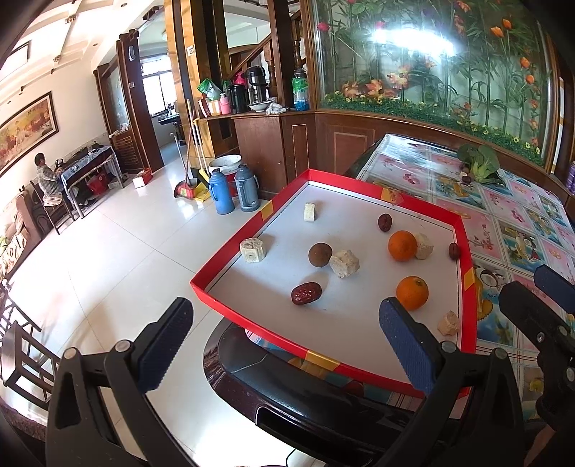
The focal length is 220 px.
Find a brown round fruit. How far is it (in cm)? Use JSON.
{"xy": [320, 253], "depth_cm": 21.7}
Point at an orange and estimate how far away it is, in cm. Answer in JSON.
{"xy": [412, 292], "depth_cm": 16.9}
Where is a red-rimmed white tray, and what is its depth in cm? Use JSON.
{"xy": [336, 333], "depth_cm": 17.3}
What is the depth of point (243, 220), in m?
1.652
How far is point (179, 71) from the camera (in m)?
1.455
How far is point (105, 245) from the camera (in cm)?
157.6
